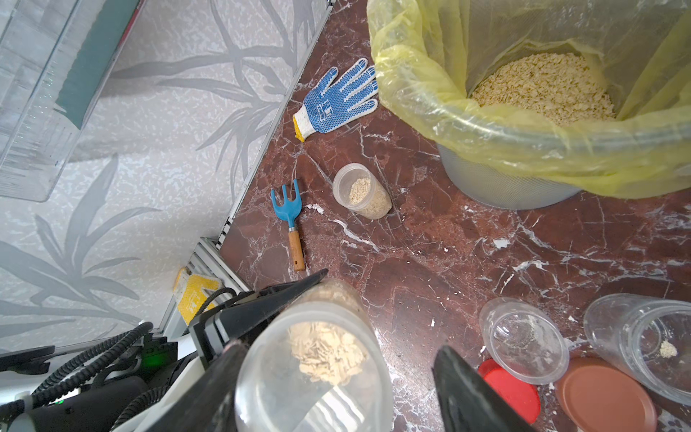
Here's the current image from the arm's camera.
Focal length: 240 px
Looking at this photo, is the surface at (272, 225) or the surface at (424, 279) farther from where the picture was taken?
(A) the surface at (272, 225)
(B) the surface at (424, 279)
(A) the surface at (272, 225)

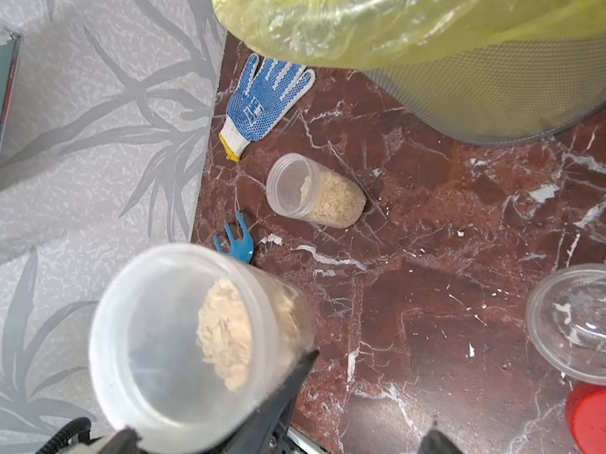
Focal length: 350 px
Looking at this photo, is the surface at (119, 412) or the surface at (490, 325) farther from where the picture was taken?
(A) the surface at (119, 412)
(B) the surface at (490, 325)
(B) the surface at (490, 325)

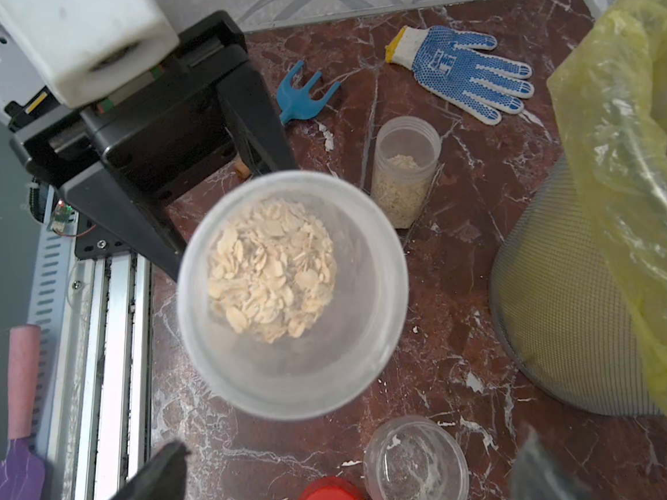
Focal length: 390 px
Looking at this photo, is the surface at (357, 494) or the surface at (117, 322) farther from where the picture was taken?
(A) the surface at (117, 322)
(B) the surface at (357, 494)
(A) the surface at (117, 322)

